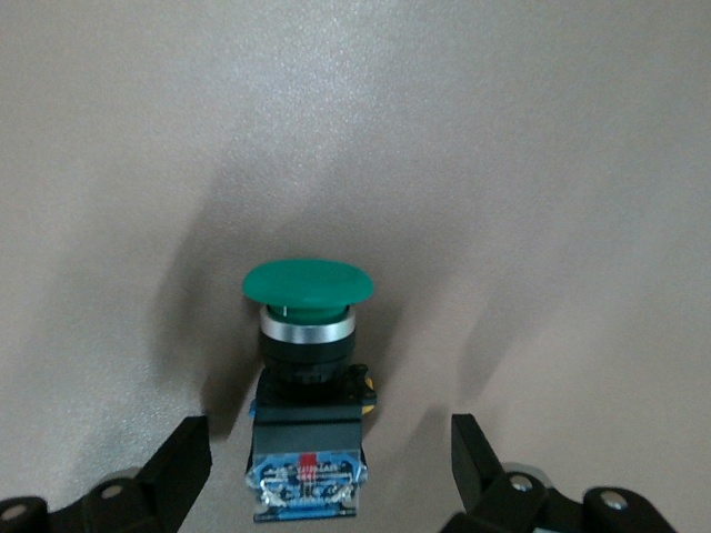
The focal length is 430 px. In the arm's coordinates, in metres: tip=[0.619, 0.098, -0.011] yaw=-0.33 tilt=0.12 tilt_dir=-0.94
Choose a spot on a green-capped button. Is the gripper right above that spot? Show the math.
Green-capped button: at (304, 291)
Where the gripper would land: (329, 424)
Offset right in the picture ≈ -0.008 m
Offset up in the picture ≈ 0.060 m
Picture right, in the arm's axes = (cos(yaw), sin(yaw)) = (cos(-0.33), sin(-0.33)) = (0.946, -0.324)
Picture up, in the arm's axes = (-sin(yaw), cos(yaw)) = (0.324, 0.946)
Move = offset right × picture right + offset up × picture up = -0.008 × (0.946, -0.324) + 0.060 × (0.324, 0.946) = (0.012, 0.059) m
New position = tip + move = (0.619, 0.098) + (0.012, 0.059) = (0.631, 0.157) m
Length of the move = √(0.012² + 0.059²) = 0.060 m
Lined up (within 0.02 m)? 0.060 ≥ 0.02, so no
